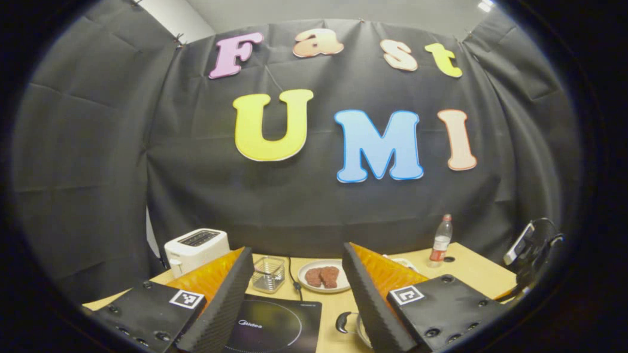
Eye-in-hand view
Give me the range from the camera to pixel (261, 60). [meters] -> Pixel (261, 60) lies at roughly 0.783 m from the camera.
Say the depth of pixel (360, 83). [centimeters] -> The camera sees pixel (360, 83) at a depth of 74.6 cm.
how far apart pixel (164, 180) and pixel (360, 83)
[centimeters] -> The Euclidean distance from pixel (164, 180) to pixel (360, 83) measures 106.3 cm.
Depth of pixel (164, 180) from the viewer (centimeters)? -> In this image, the depth of pixel (164, 180) is roughly 72.2 cm.
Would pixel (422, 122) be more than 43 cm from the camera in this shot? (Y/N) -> Y
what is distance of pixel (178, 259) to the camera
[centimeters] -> Relative to the camera, pixel (178, 259) sits at a depth of 40.1 cm.
